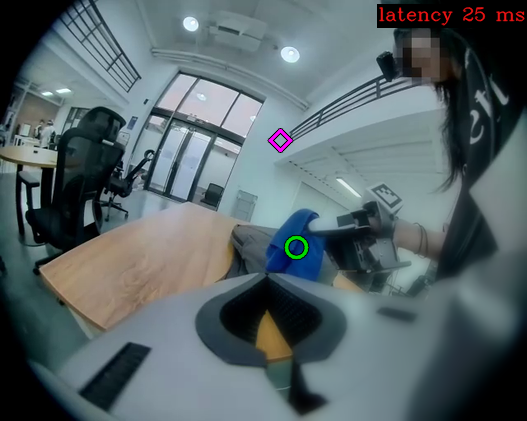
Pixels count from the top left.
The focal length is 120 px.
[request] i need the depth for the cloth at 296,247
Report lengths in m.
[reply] roughly 0.21 metres
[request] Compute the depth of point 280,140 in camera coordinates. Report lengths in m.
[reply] roughly 4.01 metres
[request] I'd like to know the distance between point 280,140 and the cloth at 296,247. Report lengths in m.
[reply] roughly 4.62 metres
